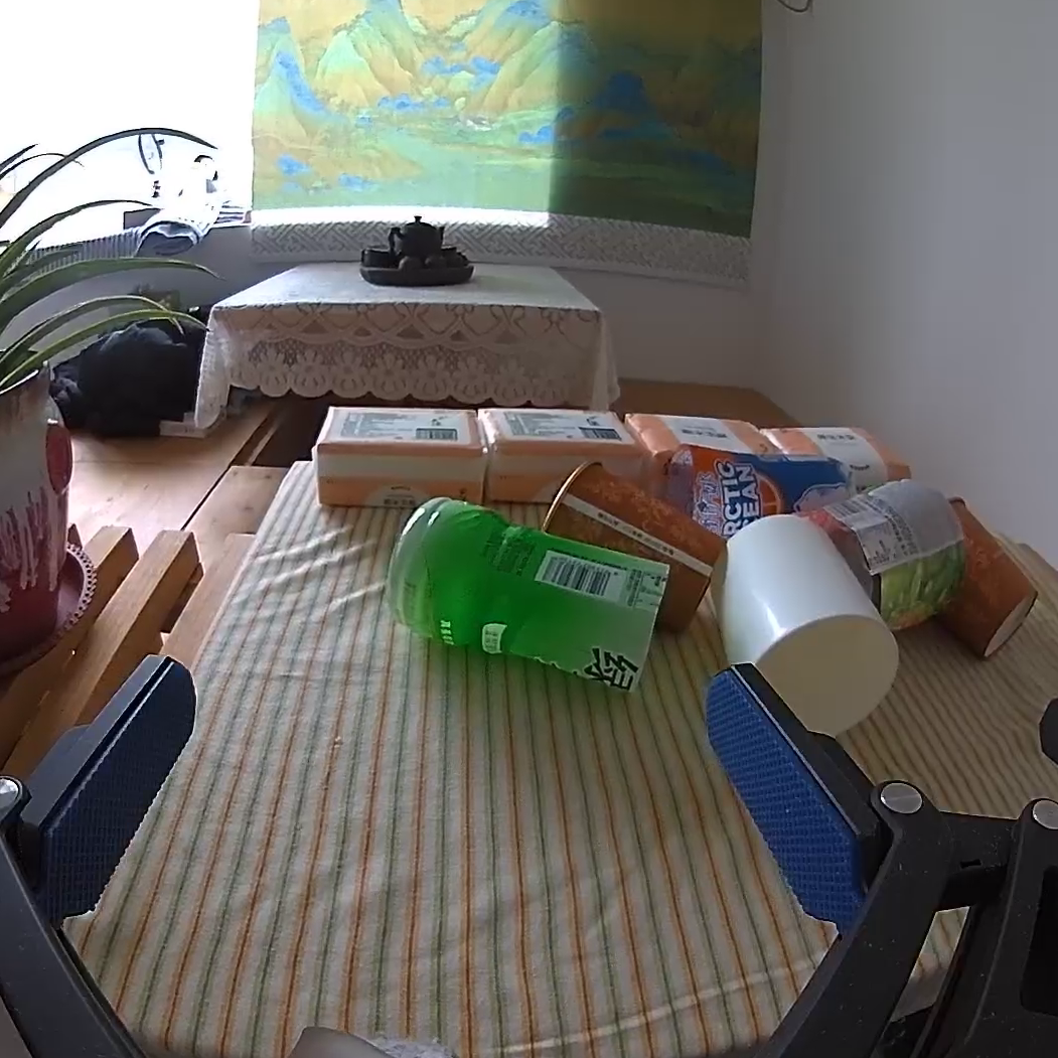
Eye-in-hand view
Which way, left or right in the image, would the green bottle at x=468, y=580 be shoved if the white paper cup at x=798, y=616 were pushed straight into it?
Left
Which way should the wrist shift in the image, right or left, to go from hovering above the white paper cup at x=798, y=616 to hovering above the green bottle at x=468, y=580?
Left
